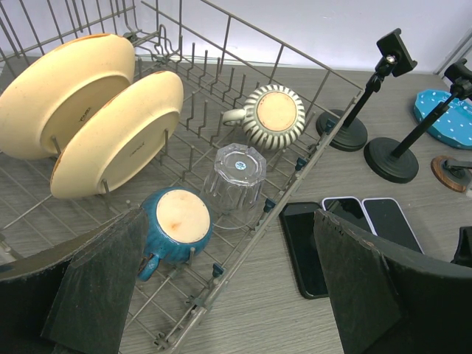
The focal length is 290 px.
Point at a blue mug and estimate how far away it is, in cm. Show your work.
Location: (181, 225)
Opposite edges: (174, 263), (178, 187)
Size in the image = sqrt((178 - 174)^2 + (263 - 187)^2) = 76 px
Actual size: about 8.1 cm
Distance = focal length * actual size / size in the image = 290 * 8.1 / 76 = 30.9 cm
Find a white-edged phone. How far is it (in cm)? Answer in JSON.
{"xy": [348, 208], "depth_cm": 49.1}
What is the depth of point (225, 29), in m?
0.649
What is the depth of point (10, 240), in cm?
36.5
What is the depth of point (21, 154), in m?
0.331
